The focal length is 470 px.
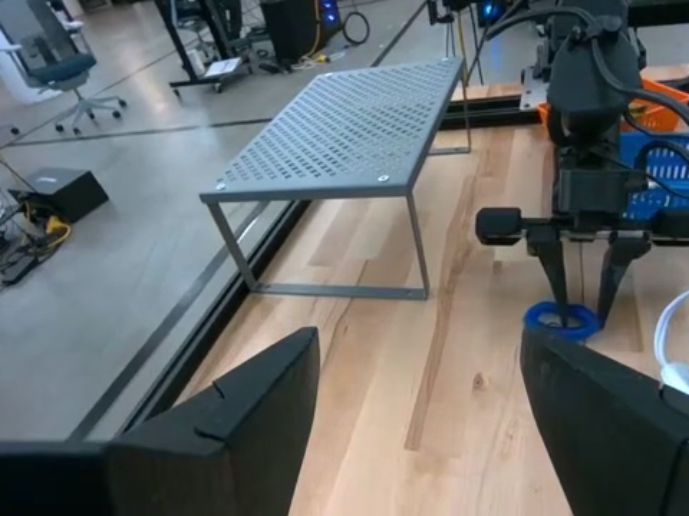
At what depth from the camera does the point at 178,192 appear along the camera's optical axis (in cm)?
289.6

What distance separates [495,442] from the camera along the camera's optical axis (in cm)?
33.1

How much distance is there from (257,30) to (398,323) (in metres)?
4.53

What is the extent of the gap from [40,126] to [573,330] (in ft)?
17.68

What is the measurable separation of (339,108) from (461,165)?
0.20 m

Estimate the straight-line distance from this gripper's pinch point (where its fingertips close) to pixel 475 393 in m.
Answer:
0.29

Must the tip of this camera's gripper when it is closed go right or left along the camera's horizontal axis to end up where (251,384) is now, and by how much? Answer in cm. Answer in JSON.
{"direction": "left", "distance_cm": 3.4}

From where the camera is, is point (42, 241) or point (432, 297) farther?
point (42, 241)

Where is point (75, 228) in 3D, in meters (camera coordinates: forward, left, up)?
(2.886, 1.594, 0.174)

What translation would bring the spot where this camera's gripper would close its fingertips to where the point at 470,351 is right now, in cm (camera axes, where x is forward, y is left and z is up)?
(29.2, -9.2, -6.3)

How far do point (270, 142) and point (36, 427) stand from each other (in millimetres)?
1719

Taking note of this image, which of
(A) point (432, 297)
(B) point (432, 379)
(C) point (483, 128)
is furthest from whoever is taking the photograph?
(C) point (483, 128)

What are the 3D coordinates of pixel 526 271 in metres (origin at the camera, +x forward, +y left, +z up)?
(0.456, -0.184, -0.014)

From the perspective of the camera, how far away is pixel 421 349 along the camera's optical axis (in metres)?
0.42

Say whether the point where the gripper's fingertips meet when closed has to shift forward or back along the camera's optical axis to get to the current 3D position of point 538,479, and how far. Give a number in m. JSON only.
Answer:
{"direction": "forward", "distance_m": 0.194}

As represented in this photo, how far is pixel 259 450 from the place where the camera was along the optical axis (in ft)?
0.23

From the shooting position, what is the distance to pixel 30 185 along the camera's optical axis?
3.05 meters

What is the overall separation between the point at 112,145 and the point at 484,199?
3.97m

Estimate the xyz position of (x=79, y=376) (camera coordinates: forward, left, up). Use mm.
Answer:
(1861, 1015, -458)

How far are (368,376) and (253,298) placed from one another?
7.34 inches

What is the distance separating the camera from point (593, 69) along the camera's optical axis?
0.33m

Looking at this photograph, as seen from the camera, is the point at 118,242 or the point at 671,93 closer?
the point at 671,93

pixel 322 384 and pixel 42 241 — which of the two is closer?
pixel 322 384

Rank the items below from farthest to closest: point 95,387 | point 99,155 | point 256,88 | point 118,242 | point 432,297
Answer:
1. point 256,88
2. point 99,155
3. point 118,242
4. point 95,387
5. point 432,297

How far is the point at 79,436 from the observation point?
5.342 feet

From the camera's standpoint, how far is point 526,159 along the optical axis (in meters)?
0.62

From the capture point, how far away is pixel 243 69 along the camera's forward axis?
4.38 metres
